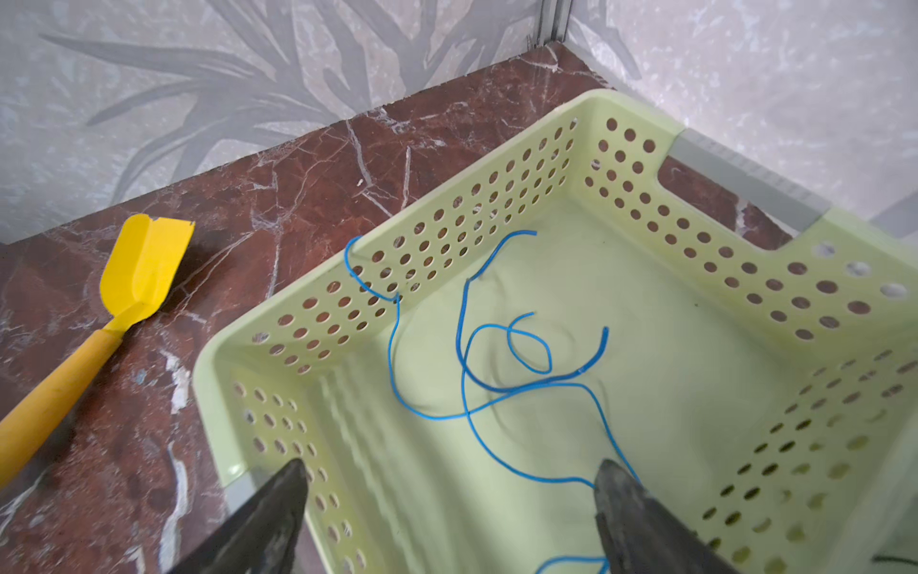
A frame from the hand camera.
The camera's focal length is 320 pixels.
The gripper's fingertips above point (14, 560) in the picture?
yes

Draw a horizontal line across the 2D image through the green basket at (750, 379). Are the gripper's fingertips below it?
yes

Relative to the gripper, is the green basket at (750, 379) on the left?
no

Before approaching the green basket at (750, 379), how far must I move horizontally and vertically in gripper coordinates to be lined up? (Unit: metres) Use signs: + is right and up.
(0.186, -0.048)

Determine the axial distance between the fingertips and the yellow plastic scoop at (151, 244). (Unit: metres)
0.203

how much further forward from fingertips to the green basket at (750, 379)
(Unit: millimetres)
94

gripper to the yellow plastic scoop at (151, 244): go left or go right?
left

